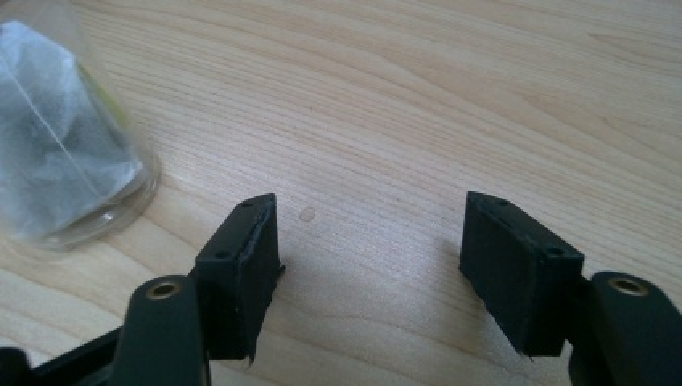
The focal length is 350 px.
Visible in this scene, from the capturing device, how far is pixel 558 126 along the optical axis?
0.136m

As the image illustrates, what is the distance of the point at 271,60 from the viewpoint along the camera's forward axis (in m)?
0.156

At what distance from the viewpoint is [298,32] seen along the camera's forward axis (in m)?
0.166

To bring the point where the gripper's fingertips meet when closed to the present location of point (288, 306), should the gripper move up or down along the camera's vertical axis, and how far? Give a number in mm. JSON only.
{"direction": "down", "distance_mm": 26}

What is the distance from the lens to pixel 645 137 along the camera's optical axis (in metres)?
0.133

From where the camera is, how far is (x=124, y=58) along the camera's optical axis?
0.157 metres

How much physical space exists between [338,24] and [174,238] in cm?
12.3

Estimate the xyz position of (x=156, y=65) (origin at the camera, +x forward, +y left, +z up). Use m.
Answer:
(0.154, 0.082, 0.057)

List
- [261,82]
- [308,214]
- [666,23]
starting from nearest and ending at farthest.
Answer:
[308,214] → [261,82] → [666,23]

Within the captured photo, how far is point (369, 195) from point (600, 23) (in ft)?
0.499

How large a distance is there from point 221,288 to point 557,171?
12.0cm

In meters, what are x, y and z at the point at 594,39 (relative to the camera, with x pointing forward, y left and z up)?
(0.163, -0.119, 0.072)

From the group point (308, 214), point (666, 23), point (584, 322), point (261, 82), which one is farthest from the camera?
point (666, 23)

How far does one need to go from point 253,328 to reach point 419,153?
0.281 ft

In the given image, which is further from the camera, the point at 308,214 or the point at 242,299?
the point at 308,214

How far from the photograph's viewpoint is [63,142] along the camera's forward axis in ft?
0.332

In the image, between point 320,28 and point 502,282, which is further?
point 320,28

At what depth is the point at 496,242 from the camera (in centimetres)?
7.6

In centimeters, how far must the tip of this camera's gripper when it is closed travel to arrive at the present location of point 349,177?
1.7

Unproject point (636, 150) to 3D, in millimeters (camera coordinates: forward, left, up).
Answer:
(130, -111, 16)

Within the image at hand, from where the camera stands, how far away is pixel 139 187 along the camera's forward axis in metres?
0.115

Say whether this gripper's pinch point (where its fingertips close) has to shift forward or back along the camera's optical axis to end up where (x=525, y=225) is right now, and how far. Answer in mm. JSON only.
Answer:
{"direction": "back", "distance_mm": 40}

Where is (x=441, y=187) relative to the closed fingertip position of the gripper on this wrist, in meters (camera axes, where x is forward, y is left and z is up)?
(0.009, -0.026, 0.008)

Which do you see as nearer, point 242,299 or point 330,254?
point 242,299

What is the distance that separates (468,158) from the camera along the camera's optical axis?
0.420 ft

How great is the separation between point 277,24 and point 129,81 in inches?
2.82

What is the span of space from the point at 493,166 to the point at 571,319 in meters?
0.071
